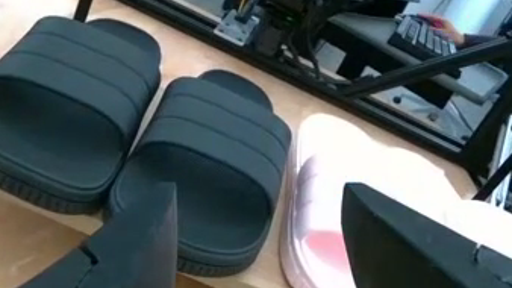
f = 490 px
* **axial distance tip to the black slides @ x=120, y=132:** 6.5 inches
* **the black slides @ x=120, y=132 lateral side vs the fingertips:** left
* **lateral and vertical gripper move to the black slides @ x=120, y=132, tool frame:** 2.6 inches left and 2.0 inches down
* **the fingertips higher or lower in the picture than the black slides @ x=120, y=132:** lower
